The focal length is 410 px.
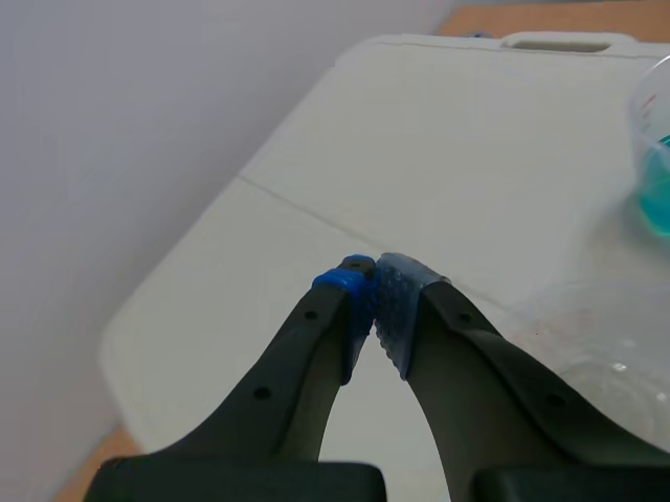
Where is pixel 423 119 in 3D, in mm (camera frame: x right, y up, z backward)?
(91, 151, -443)

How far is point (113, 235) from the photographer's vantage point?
583mm

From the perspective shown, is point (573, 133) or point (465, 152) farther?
point (465, 152)

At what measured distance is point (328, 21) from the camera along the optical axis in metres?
0.67

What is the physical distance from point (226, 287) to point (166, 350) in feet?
0.30

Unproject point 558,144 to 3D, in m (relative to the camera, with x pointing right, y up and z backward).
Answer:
(0.188, 0.098, -0.349)

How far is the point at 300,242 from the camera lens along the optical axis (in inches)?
16.88

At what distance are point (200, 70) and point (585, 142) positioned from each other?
0.49 meters

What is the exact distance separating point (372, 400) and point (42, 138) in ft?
1.61

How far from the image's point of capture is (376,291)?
116mm

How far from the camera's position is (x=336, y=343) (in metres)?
0.10

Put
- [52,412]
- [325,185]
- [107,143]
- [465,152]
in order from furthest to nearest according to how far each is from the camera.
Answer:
[52,412], [107,143], [325,185], [465,152]

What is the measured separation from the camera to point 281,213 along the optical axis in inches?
18.41

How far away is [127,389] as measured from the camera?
0.43 m

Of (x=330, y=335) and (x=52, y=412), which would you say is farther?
(x=52, y=412)

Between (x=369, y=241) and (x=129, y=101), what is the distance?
1.260 feet

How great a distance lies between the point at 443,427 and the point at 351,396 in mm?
231

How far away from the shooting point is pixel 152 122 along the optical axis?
0.56m

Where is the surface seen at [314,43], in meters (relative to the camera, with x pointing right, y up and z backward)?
(-0.040, 0.355, -0.672)

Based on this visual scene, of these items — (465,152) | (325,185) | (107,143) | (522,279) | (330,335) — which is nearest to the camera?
(330,335)

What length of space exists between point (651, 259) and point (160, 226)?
595 mm

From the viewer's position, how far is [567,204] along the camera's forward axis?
315mm
